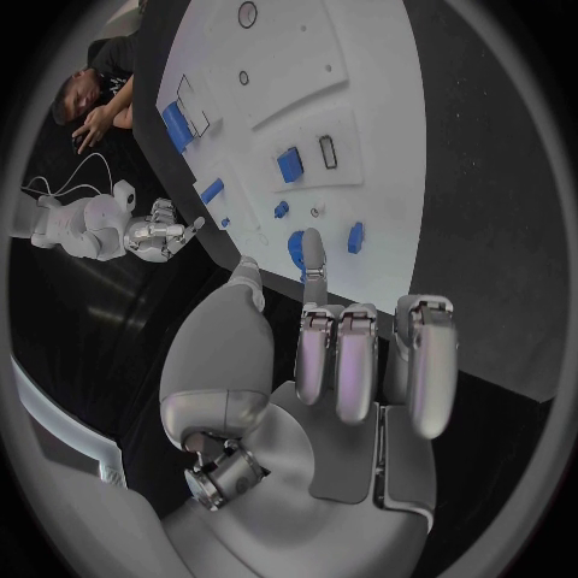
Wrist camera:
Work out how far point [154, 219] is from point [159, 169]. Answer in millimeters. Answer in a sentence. Going straight from point [154, 219] to point [159, 169] covers 327 millimeters.
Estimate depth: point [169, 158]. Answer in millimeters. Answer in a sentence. The camera is separated from point [169, 158] by 317 millimeters.
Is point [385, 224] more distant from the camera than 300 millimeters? nope
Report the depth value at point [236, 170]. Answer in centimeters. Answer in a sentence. In this image, the depth of point [236, 170] is roughly 21.5 centimeters.
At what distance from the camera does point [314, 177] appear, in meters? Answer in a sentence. The range from the camera to point [314, 177] is 0.150 meters.
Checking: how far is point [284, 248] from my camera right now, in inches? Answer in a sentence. The estimated depth of point [284, 248] from the camera is 11.3 inches.
